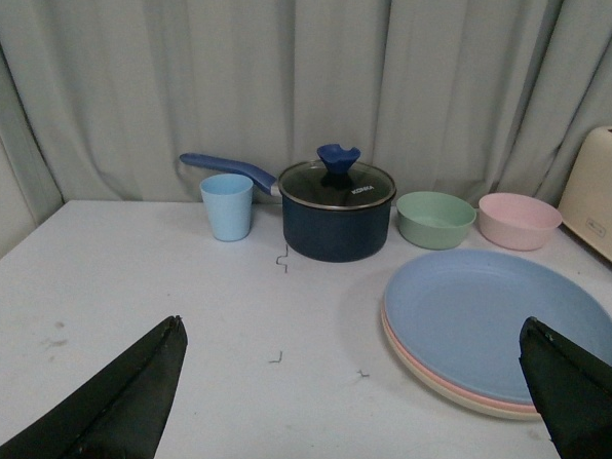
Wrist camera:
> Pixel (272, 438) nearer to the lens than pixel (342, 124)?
Yes
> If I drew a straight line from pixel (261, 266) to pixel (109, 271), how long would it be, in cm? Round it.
21
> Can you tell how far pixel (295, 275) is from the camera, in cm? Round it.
55
